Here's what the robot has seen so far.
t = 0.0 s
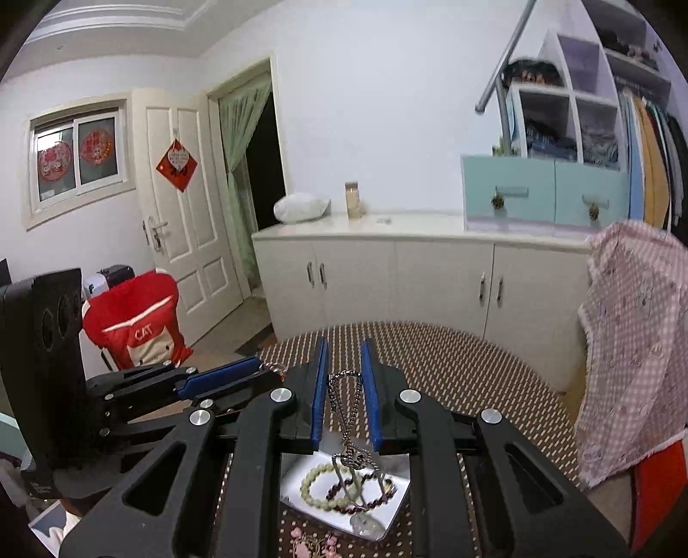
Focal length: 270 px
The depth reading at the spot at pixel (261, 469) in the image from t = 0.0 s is 50 millimetres.
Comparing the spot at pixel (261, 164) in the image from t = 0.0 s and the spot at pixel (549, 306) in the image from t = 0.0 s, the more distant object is the spot at pixel (261, 164) in the image from t = 0.0 s.
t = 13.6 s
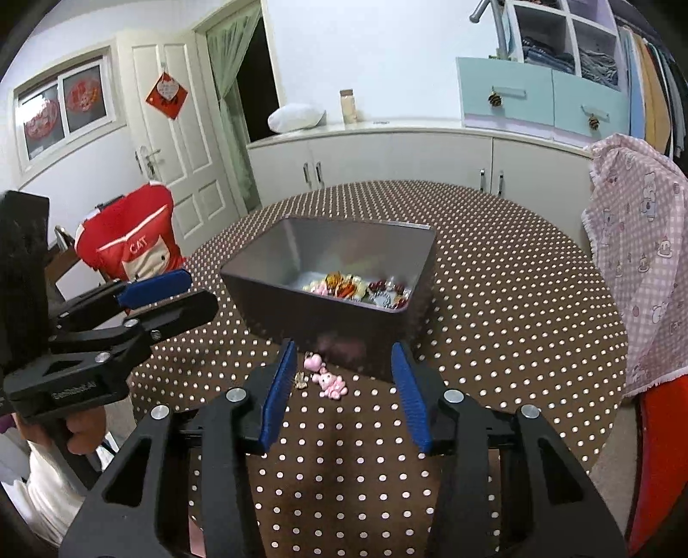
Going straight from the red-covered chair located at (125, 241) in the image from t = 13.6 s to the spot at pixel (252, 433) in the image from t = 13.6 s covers 1037 millimetres.
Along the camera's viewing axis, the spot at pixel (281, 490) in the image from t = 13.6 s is 113 millimetres out.
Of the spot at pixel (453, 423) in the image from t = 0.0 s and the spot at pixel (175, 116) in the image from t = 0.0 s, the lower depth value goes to the spot at pixel (453, 423) in the image from t = 0.0 s.
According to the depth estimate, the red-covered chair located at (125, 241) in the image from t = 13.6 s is 724 millimetres from the camera.
